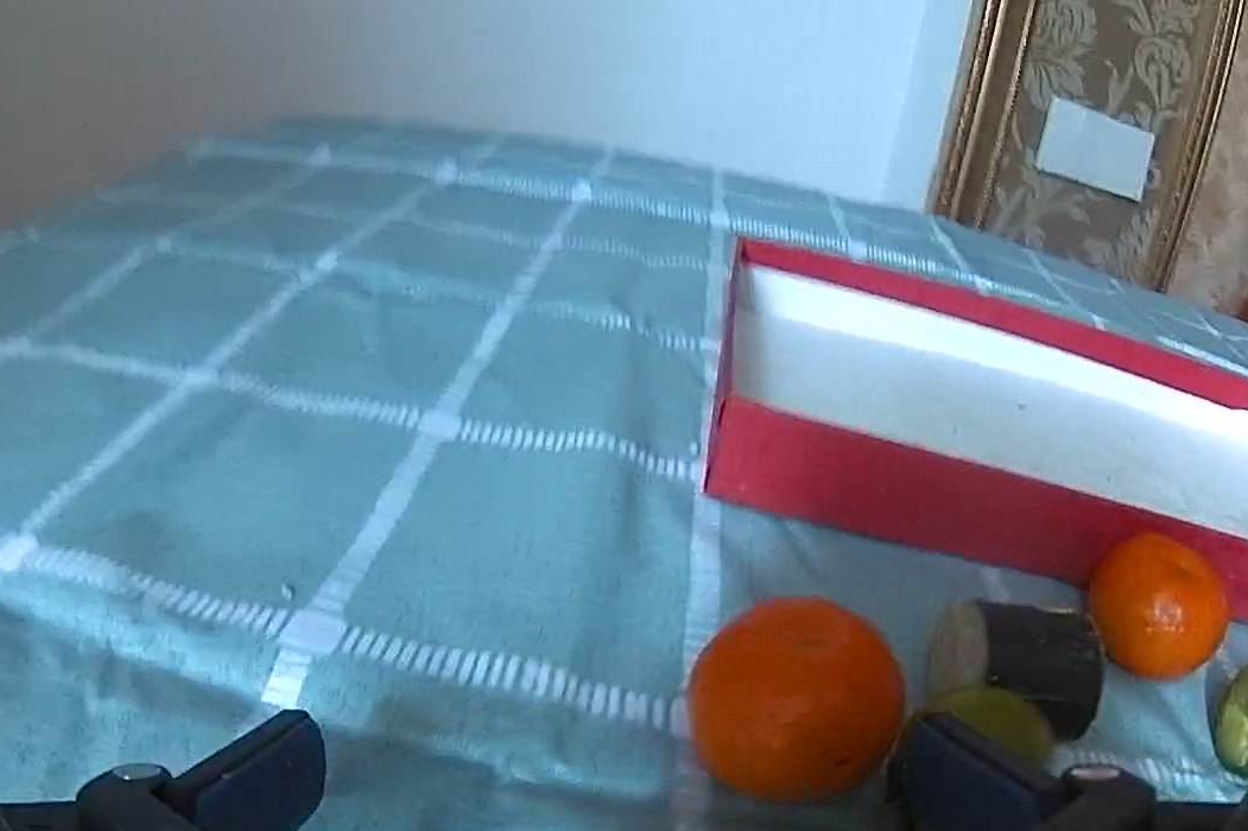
> Quick check: the big orange seen at (x=796, y=697) wider than 0.07 metres?
no
> How far off is the big orange seen at (x=796, y=697) from whoever took this picture? Round it. Answer in a sentence.
The big orange seen at (x=796, y=697) has a depth from the camera of 0.16 metres.
